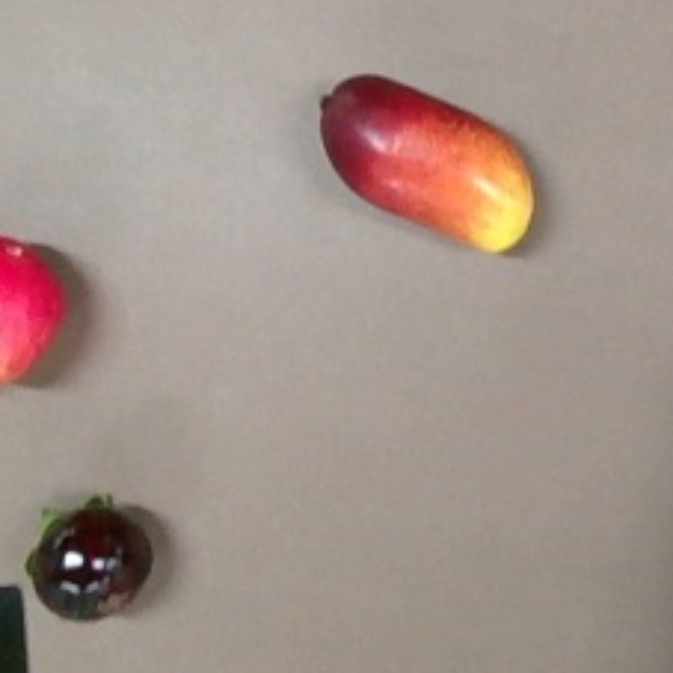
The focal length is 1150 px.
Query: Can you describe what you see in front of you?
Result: I see a plain grey-beige surface with a few fruits or fruit-like items spread out on it. An elongated red-to-yellow one lies toward the top, a pinkish-red one is cut off by the left edge, and a round, glossy, very dark one with green leafy bits is at the lower left. A dark object also just shows in the bottom-left corner.
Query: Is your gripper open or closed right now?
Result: I can't tell from this view.
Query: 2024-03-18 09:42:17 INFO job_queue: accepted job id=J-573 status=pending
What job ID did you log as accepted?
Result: The accepted job ID is J-573.
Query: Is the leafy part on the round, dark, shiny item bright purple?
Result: No, the leafy part on it is green.
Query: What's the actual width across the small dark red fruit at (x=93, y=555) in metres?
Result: 0.060
